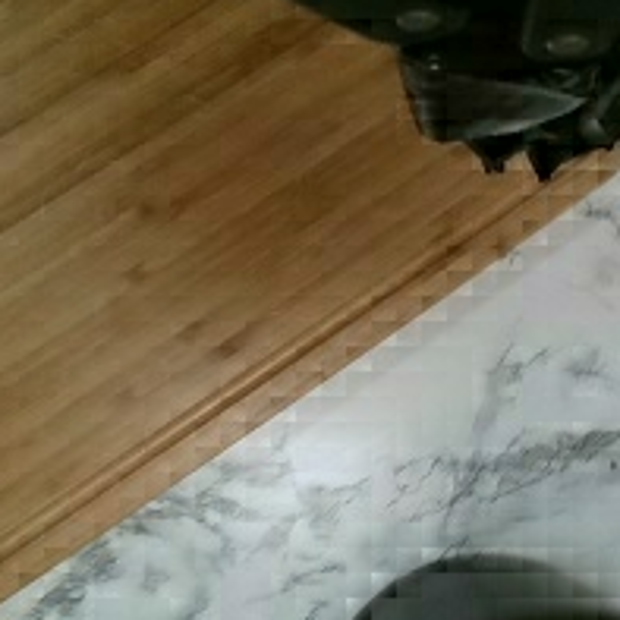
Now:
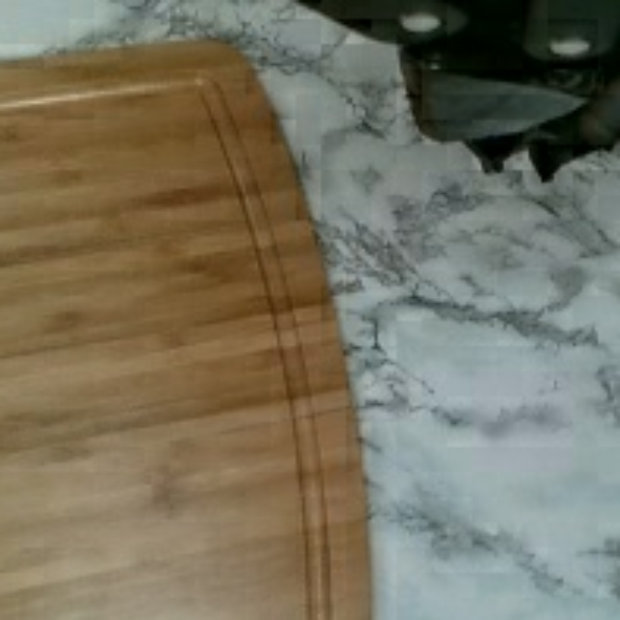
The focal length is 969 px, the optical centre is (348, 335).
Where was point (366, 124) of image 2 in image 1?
out of view
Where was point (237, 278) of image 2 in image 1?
out of view
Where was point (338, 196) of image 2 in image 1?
out of view
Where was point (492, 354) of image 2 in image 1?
out of view
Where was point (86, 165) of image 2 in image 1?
out of view
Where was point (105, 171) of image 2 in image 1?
out of view
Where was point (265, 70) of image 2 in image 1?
out of view
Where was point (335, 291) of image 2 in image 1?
out of view
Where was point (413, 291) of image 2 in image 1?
out of view
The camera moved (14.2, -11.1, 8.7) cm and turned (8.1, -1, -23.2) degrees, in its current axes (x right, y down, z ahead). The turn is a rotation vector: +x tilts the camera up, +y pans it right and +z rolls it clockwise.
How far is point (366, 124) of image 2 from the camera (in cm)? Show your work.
In image 1: out of view, so can't triangulate
Estimated depth ≈ 43.8 cm
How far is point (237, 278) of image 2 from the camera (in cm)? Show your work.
In image 1: out of view, so can't triangulate
Estimated depth ≈ 39.8 cm
